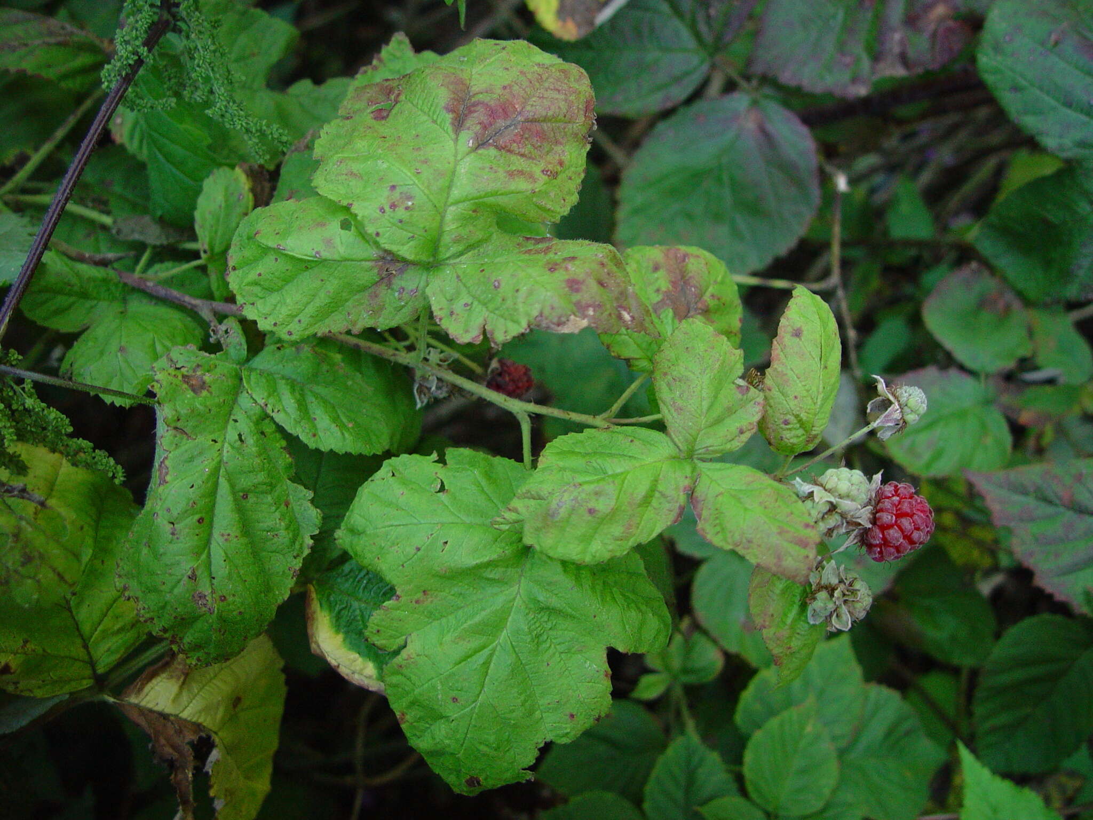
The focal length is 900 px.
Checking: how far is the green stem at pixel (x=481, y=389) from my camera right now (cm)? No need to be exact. I'd say 20 centimetres.
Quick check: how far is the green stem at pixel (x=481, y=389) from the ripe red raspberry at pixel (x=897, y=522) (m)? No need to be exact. Roughly 0.09 metres in a straight line.
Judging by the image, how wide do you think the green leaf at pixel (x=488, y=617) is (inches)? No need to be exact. Roughly 3 inches.
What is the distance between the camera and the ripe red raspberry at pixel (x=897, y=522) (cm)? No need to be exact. Around 18 centimetres.
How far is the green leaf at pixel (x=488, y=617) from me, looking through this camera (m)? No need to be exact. 0.19 metres from the camera.
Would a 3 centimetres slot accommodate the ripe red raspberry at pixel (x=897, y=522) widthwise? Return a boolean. true
